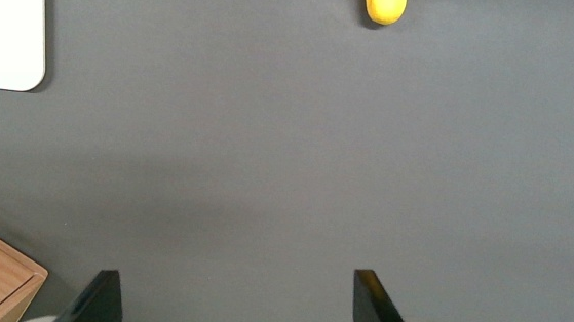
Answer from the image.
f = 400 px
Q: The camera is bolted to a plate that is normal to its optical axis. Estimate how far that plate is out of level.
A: about 14 deg
